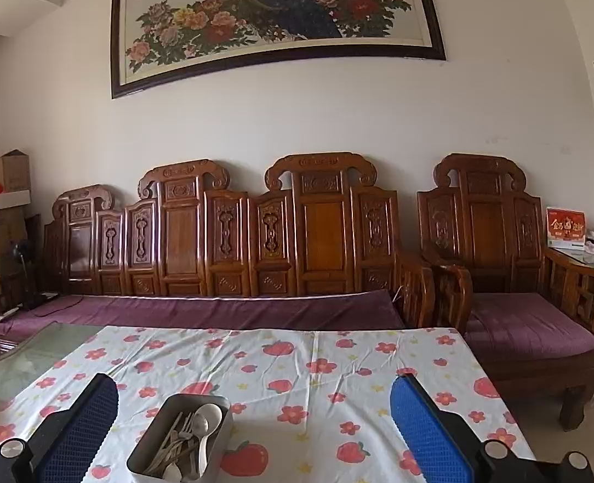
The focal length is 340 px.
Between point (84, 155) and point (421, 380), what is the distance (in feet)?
6.748

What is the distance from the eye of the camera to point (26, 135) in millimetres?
1738

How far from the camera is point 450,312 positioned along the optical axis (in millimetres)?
1060

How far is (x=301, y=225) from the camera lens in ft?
5.117

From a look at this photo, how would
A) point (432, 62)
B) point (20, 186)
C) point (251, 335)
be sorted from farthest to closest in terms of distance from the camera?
point (20, 186) → point (432, 62) → point (251, 335)

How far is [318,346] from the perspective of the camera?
32.42 inches

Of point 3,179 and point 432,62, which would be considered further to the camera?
point 3,179

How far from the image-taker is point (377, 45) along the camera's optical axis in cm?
144.2

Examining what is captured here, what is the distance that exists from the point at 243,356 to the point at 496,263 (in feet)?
4.183

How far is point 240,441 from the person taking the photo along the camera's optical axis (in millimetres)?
483

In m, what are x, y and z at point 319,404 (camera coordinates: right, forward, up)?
(0.048, 0.585, -0.305)

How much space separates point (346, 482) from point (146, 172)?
5.602 feet

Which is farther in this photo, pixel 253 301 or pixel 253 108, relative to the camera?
pixel 253 108

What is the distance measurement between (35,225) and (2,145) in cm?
80.4

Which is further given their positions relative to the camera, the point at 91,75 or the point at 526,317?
the point at 91,75

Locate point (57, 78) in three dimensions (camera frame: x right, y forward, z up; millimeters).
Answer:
(-1522, 1646, 1165)

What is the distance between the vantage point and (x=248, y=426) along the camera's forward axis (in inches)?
20.72

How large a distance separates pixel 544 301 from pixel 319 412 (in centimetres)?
126.8

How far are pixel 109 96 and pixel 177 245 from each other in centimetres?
102.2

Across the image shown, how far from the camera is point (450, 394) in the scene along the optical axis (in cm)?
57.9

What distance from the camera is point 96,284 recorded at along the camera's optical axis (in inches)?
66.18

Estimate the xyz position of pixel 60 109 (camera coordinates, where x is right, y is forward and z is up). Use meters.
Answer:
(-1.481, 1.683, 0.923)

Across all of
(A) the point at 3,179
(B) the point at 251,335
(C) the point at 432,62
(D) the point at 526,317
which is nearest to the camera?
(B) the point at 251,335
